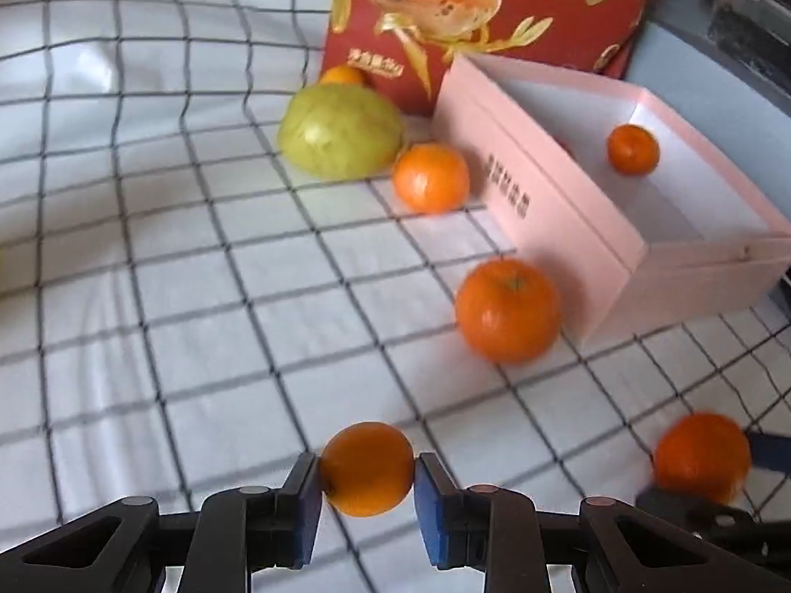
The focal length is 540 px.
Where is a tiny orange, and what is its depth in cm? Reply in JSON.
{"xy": [633, 150], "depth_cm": 37.1}
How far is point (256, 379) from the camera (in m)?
0.210
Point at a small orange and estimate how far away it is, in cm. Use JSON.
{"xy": [367, 463], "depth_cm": 14.0}
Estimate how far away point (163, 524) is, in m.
0.088
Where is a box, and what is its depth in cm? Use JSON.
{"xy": [533, 140], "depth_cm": 26.0}
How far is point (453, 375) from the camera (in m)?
0.229
